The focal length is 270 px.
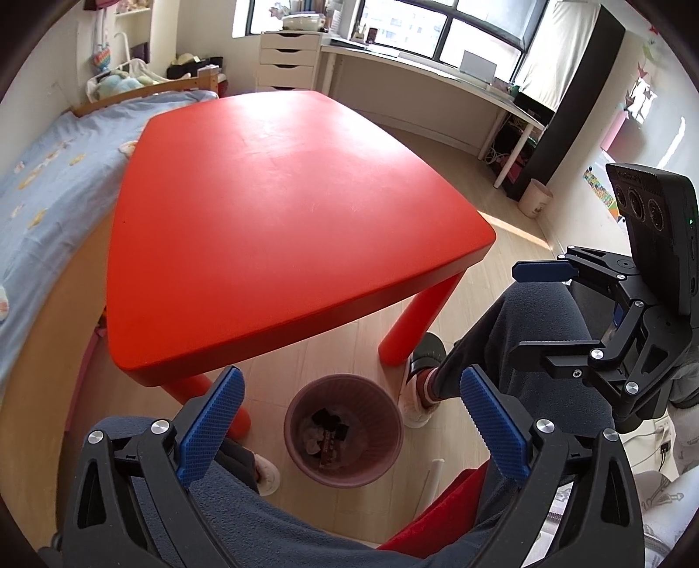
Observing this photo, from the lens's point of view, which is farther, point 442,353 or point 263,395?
point 442,353

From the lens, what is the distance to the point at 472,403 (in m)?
0.098

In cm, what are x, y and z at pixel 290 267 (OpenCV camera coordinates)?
(-6.0, -2.8, 25.4)

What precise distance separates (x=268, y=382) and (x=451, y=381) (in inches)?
17.38

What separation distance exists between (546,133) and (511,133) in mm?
427

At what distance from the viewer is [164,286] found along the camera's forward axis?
0.212m

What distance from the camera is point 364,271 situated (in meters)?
0.269

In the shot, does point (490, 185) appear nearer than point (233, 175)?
No

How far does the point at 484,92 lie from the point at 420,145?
0.663 meters

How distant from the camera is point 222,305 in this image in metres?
0.216

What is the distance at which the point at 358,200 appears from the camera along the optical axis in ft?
1.108

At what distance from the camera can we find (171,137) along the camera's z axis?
38.3 centimetres

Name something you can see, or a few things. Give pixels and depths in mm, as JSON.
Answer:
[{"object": "red table", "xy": [280, 210], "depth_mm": 299}, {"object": "dark red box wrapper", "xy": [329, 447], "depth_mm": 549}, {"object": "mauve waste bin", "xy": [343, 429], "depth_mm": 582}]

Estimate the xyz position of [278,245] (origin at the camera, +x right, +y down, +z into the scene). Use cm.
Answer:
(-7.6, -5.2, 26.7)

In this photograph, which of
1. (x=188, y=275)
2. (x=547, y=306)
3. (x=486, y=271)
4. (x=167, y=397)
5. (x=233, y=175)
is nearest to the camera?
(x=188, y=275)

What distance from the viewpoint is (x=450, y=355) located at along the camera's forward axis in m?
0.460

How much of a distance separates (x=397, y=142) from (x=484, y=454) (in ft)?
2.758

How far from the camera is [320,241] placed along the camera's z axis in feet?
0.923
